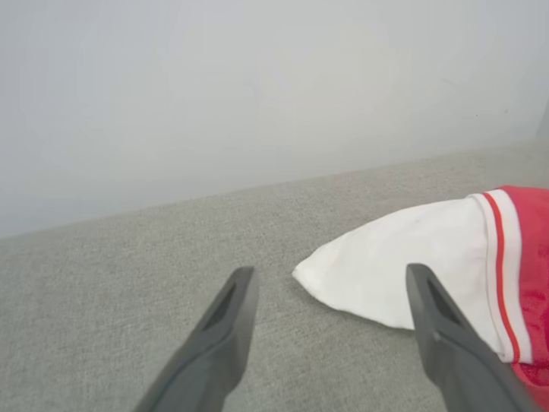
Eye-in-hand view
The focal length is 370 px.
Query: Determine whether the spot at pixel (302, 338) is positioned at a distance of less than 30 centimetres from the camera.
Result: Yes
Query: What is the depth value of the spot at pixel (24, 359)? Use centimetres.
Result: Estimated at 22.5 centimetres.
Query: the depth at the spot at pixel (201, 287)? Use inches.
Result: The depth is 9.9 inches.
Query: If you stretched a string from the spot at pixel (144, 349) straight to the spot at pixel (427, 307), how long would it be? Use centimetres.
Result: The distance is about 18.2 centimetres.
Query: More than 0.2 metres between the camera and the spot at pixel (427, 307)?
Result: No
